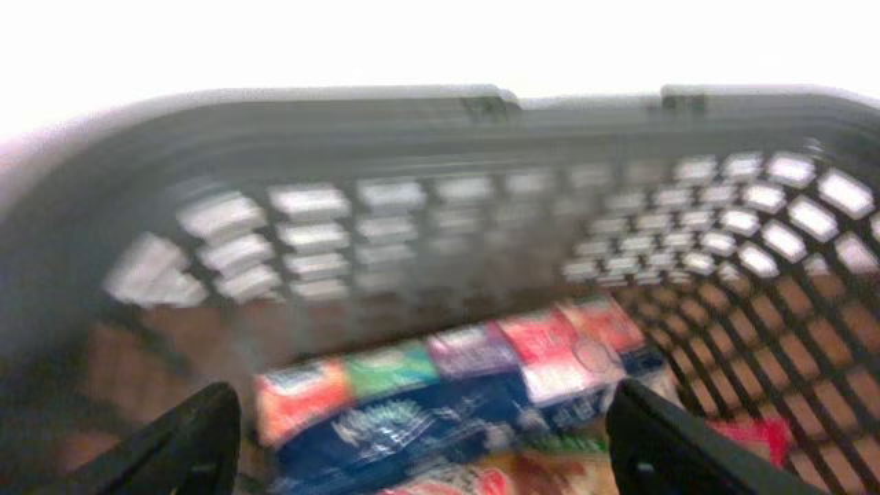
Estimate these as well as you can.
Relative to where the hand is now, is the basket near (270, 228) left or right? Answer: left
Does the TCP fall short of the basket near (270, 228) after 2 inches along its heading? Return a boolean. Answer: true
